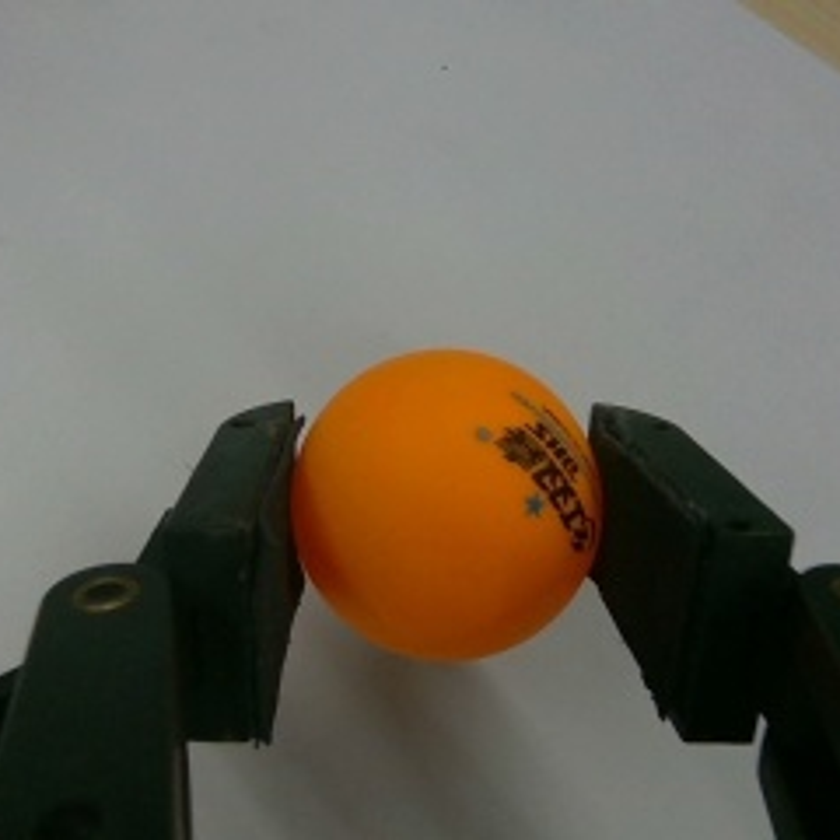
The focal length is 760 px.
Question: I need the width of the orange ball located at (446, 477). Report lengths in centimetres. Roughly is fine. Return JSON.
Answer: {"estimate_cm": 3}

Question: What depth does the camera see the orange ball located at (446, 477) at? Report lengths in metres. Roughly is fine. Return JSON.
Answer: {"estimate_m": 0.08}

